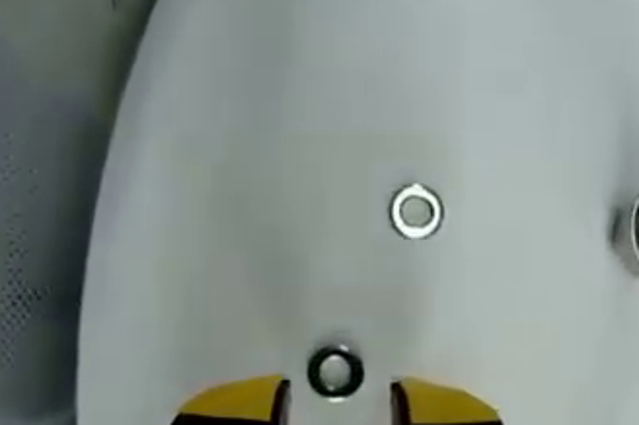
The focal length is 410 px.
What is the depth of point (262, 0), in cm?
16.6
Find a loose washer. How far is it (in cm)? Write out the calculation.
Location: (334, 373)
Opposite edges: (306, 373), (363, 373)
Size in the image = 363 − 306 = 57 px
Real size ≈ 1.9 cm
Distance = focal length × real size / size in the image = 410 × 1.9 / 57 = 13.7 cm
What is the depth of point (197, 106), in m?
0.157
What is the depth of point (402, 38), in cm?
15.7
